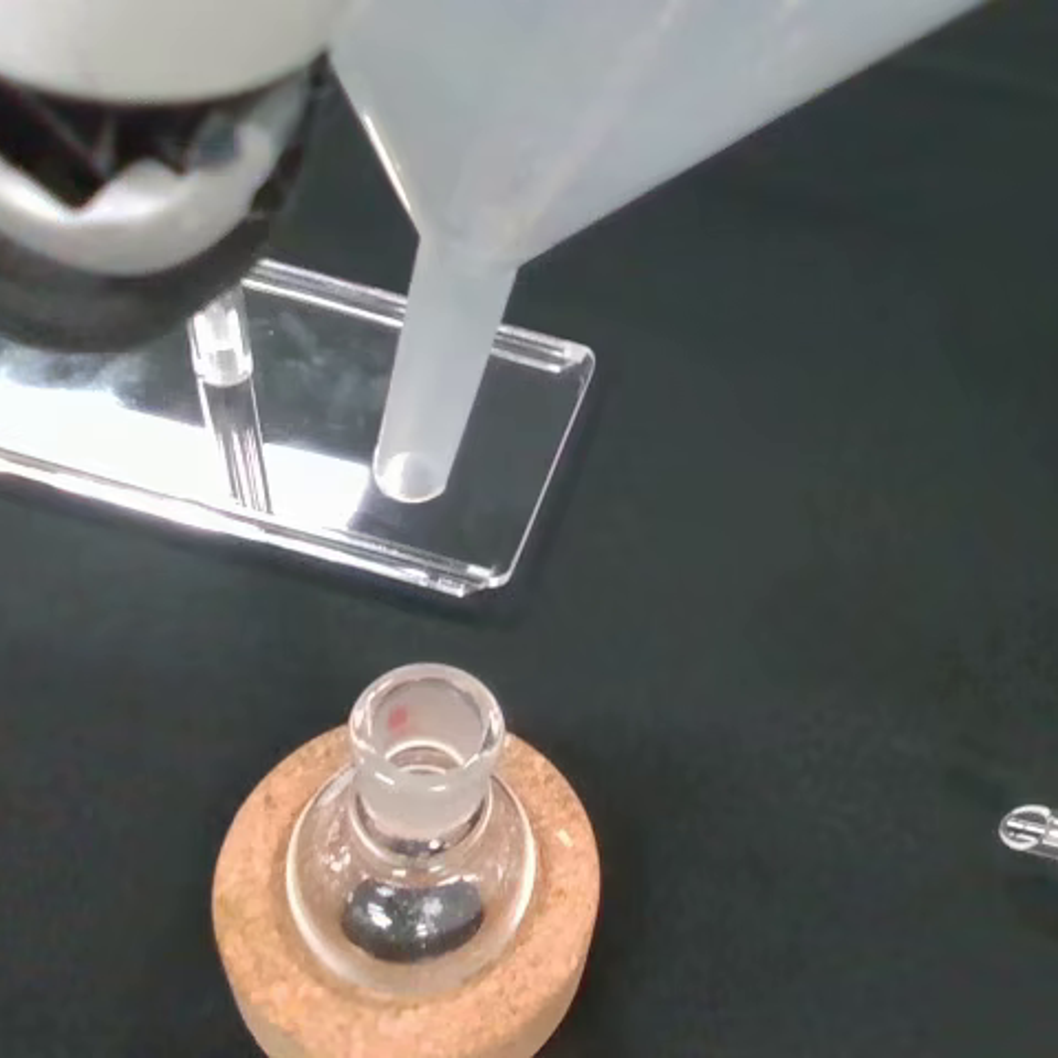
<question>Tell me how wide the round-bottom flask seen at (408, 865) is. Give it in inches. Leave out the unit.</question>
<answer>2.1</answer>
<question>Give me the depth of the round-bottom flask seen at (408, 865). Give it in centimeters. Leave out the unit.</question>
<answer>29.3</answer>
